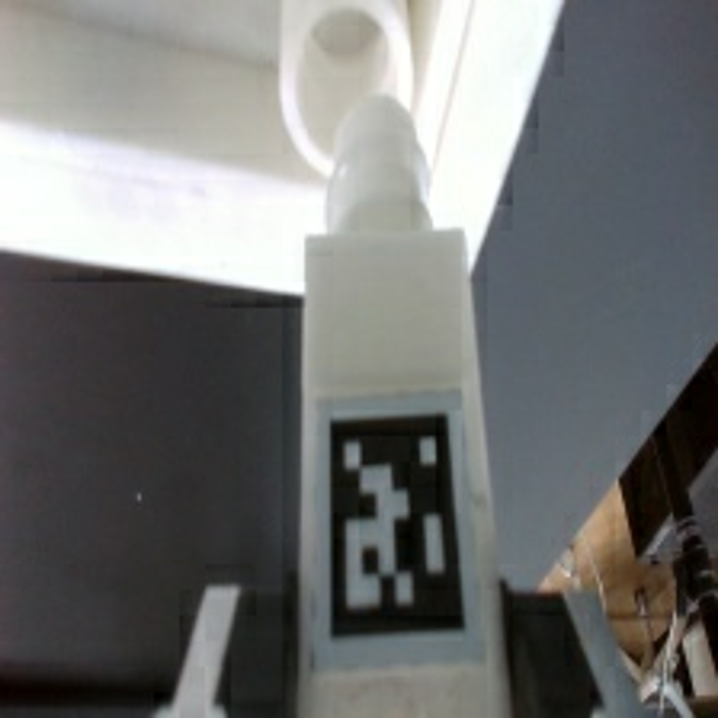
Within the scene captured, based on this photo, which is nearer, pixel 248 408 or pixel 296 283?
pixel 296 283

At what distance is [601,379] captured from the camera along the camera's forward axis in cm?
24.8

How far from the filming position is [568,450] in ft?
0.914

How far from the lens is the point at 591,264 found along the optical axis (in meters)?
0.207

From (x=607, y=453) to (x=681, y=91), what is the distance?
143 mm

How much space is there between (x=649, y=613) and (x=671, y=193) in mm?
2738

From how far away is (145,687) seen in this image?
1.340ft

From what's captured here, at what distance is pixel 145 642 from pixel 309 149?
12.30 inches

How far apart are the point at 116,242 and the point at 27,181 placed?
2.2cm

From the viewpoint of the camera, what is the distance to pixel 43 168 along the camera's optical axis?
0.130 m

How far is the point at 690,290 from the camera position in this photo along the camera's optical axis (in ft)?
0.724

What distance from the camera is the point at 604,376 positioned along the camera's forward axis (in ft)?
0.811

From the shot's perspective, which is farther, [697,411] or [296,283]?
[697,411]

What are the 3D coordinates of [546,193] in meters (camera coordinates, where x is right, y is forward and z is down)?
(0.067, 0.187, -0.033)

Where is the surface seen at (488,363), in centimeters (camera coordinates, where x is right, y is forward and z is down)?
(5.8, 23.4, 0.3)

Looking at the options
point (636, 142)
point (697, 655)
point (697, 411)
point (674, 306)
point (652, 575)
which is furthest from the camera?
point (652, 575)

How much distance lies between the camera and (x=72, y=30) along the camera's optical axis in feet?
0.452
